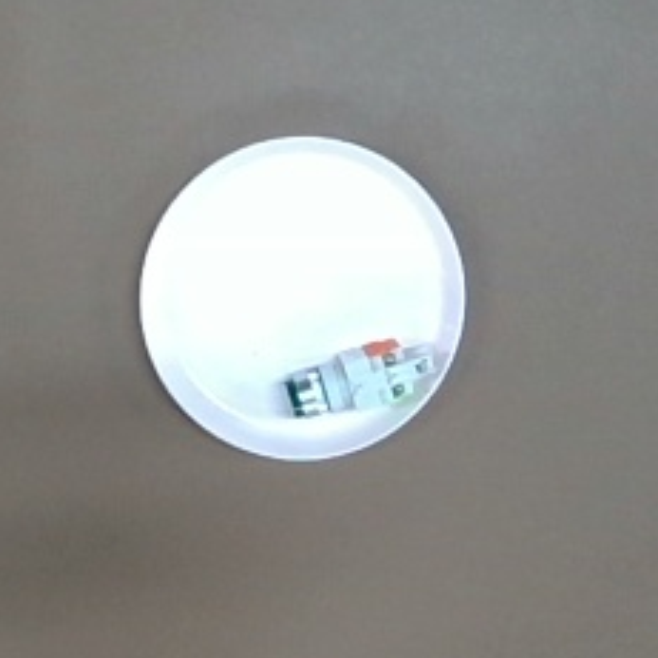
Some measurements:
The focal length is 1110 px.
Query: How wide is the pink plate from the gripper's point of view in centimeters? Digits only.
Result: 18.8
